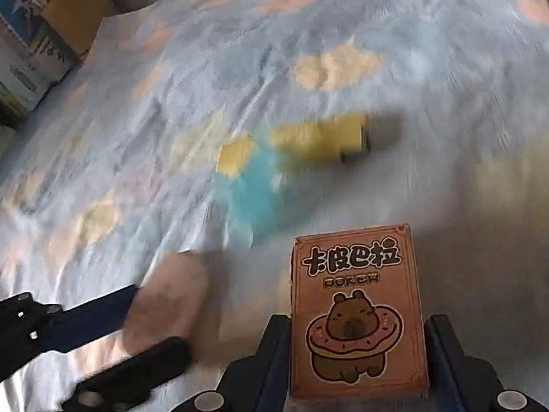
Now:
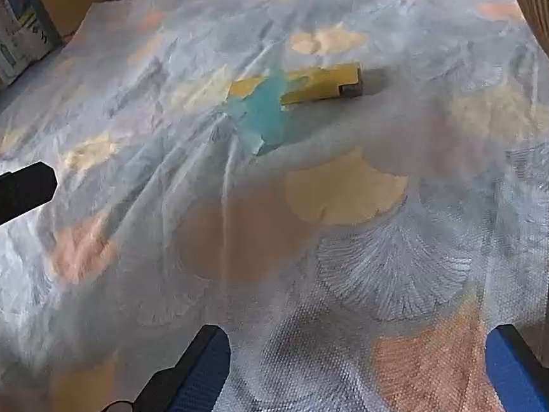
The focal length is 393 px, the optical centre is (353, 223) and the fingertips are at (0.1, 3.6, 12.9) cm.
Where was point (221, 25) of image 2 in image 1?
[217, 54]
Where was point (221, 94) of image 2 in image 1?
[217, 152]
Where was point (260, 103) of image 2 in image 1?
[247, 182]
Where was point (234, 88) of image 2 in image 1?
[224, 155]
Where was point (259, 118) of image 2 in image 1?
[249, 201]
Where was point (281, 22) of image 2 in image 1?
[281, 46]
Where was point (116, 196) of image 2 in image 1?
[120, 284]
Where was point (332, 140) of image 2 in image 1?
[335, 227]
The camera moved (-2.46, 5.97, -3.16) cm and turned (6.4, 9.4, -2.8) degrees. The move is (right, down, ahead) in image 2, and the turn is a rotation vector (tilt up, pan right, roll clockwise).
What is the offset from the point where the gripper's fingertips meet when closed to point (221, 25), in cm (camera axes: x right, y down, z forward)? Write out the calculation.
Same point in image 1: (217, 54)
Lens distortion: too large to triangulate
Depth ≈ 27.0 cm
Right of the camera ≈ -10.5 cm
Down from the camera ≈ -15.7 cm
From the fingertips = (right, down, depth) - fingertips = (-10.5, -15.7, 27.0) - (0.1, 3.6, 12.9) = (-10.6, -19.3, 14.1) cm
Is that point where the fingertips would close? no
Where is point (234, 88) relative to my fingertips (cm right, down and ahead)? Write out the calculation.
Same point in image 1: (224, 155)
Lens distortion: too large to triangulate
Depth ≈ 21.1 cm
Right of the camera ≈ -6.9 cm
Down from the camera ≈ -7.9 cm
From the fingertips = (right, down, depth) - fingertips = (-6.9, -7.9, 21.1) - (0.1, 3.6, 12.9) = (-7.0, -11.5, 8.2) cm
Is that point where the fingertips would close? no
